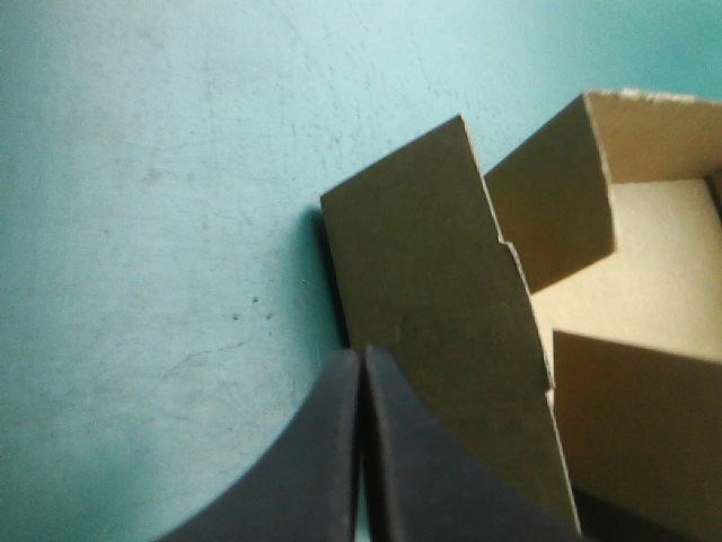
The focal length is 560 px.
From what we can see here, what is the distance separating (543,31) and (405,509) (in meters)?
0.53

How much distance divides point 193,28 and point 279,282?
0.15m

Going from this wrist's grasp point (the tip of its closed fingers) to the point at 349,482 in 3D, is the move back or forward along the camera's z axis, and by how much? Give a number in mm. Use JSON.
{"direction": "back", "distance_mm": 48}

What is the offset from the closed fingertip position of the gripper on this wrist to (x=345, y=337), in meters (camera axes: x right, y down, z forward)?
(-0.008, 0.019, 0.178)

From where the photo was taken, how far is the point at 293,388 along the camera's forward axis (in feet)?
0.90

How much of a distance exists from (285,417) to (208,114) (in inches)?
6.47

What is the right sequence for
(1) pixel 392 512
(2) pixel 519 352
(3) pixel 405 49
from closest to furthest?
(1) pixel 392 512 → (2) pixel 519 352 → (3) pixel 405 49

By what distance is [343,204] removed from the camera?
28.5 centimetres

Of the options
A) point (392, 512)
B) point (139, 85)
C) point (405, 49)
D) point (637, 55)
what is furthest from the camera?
point (637, 55)

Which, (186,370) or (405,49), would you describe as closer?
(186,370)

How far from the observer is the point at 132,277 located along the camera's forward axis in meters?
0.26

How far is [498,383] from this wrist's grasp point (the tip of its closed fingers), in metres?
0.11

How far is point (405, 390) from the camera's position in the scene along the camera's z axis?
0.312ft

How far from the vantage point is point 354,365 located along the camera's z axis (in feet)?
0.35

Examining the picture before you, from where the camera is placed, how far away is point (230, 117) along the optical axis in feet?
1.02

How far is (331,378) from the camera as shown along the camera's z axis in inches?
3.95

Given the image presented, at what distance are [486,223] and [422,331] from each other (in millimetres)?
57

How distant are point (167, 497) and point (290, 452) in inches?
7.23

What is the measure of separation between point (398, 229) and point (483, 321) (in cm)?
5.9

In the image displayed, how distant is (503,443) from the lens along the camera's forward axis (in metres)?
0.21

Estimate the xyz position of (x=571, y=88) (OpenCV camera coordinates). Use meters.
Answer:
(0.190, -0.137, 0.499)

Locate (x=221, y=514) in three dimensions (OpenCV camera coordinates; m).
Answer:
(-0.015, 0.030, 0.063)

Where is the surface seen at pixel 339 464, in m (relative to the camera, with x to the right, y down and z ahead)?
(-0.002, 0.030, 0.075)

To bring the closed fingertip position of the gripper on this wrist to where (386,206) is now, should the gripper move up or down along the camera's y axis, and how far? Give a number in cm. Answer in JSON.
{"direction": "up", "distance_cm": 4.9}

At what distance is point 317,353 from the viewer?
0.29 meters

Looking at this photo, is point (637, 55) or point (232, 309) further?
point (637, 55)
